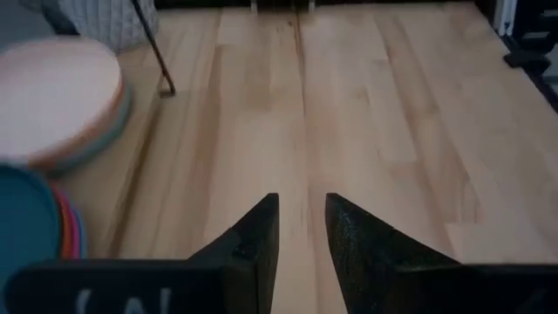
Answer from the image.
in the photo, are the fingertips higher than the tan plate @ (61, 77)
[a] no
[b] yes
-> [a]
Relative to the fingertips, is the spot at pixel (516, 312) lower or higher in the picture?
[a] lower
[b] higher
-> [a]
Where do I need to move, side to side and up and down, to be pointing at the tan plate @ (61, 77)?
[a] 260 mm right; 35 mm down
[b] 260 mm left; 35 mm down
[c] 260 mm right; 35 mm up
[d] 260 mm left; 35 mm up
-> [d]
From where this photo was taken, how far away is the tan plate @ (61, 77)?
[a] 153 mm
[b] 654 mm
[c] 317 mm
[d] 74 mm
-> [c]
